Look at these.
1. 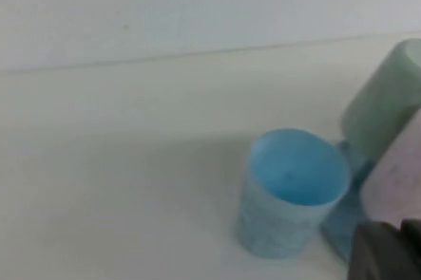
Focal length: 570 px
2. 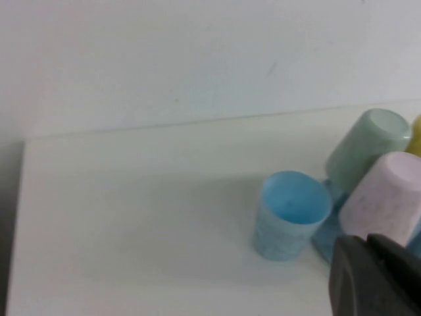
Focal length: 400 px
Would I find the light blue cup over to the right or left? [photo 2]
right

